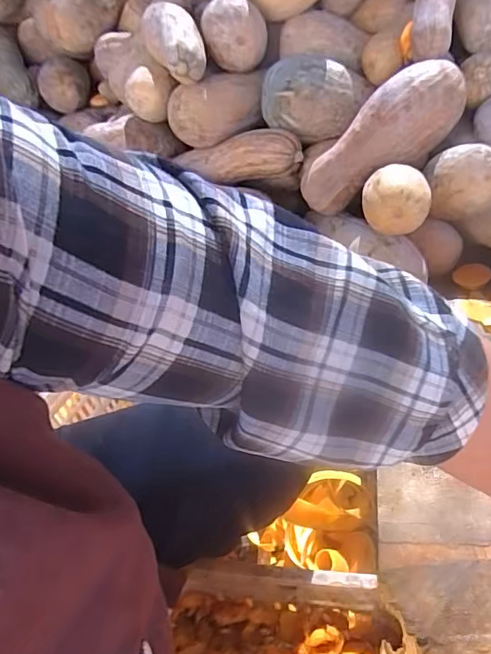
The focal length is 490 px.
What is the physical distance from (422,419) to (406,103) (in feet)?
3.578

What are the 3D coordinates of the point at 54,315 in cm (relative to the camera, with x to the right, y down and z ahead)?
(-5.8, -0.1, 17.2)

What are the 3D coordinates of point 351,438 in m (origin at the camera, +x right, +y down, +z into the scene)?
(0.057, 0.059, 0.236)

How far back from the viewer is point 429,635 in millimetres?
406

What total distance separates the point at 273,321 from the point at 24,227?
94mm

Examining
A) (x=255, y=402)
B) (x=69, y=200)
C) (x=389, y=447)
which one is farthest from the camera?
(x=389, y=447)

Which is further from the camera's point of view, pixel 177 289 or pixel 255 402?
pixel 255 402

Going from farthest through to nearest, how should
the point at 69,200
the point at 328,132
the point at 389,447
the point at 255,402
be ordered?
the point at 328,132, the point at 389,447, the point at 255,402, the point at 69,200

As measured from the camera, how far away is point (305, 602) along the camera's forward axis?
1.635ft

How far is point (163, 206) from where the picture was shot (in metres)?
0.193

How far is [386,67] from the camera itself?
1283mm

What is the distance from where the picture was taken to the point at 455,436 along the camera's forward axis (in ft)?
0.810

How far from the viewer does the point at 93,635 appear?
0.679 feet

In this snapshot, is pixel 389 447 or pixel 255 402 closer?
pixel 255 402

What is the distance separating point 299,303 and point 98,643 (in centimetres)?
17.3

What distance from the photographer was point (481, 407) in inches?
9.53

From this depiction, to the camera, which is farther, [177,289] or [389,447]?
[389,447]

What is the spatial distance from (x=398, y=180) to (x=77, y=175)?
978mm

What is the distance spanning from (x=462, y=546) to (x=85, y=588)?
0.408m

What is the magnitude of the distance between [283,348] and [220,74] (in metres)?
1.326

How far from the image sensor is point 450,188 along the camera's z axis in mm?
1088

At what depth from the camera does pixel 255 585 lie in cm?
50.8

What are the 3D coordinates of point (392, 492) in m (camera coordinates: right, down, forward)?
(0.175, 0.196, 0.517)
